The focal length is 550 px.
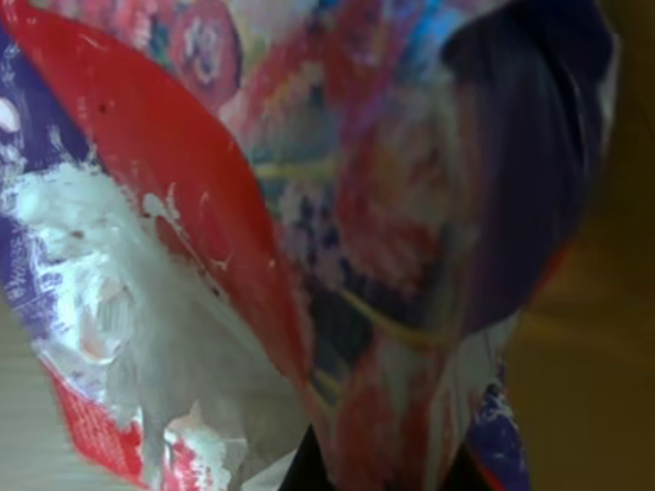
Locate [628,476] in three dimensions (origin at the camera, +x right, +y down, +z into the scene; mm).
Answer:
(140, 108, 247)

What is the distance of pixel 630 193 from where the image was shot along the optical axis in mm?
230

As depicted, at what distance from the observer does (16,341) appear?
21.1 cm

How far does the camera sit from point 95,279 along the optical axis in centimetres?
15.3

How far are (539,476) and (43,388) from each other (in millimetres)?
209

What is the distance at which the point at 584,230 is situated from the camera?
0.229 metres

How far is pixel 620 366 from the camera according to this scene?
0.240m

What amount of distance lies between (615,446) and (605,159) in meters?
0.131

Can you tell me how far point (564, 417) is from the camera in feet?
0.784

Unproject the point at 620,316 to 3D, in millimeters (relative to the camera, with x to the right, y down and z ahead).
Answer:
(132, 32, 237)

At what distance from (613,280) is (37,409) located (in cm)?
24.0

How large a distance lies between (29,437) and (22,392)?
18 mm

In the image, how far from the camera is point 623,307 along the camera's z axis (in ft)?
0.775

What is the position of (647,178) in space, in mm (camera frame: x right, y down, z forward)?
(141, -30, 230)

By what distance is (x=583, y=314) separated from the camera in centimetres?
23.5

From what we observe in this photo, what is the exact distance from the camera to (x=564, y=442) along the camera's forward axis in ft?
0.788
